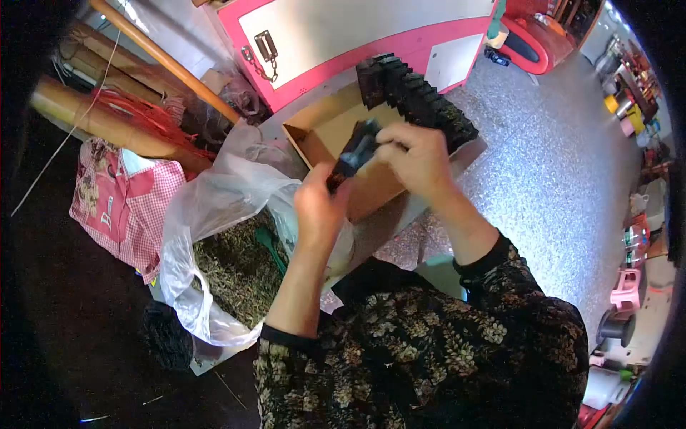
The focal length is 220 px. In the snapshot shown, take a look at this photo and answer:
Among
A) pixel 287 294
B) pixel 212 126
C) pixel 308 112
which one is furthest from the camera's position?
pixel 212 126

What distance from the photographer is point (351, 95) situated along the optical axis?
0.489 m

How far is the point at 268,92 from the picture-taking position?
50.2 cm

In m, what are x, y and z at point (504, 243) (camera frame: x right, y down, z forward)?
(0.242, 0.048, 0.276)

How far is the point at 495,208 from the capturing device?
100.8 cm

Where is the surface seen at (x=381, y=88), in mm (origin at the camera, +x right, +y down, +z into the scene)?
(81, -305, 477)

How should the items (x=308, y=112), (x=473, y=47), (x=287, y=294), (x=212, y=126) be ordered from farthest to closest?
(x=473, y=47)
(x=212, y=126)
(x=308, y=112)
(x=287, y=294)

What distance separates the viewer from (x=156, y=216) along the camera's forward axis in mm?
452

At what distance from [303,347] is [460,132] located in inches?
18.36

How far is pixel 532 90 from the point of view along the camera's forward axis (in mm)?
1268

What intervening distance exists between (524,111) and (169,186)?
218.3cm

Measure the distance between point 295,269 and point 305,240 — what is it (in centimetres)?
4.1

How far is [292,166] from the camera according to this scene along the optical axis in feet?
1.419

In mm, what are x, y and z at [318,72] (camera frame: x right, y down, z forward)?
(-89, -401, 534)

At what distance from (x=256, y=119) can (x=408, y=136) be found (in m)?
0.797

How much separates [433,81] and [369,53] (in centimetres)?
56.3

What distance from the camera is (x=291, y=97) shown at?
56.2cm

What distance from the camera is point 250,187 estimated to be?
1.247 feet

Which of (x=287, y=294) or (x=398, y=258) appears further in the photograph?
(x=398, y=258)

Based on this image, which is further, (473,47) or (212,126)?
(473,47)

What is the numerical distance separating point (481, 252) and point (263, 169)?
390 mm

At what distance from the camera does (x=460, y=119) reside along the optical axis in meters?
0.378
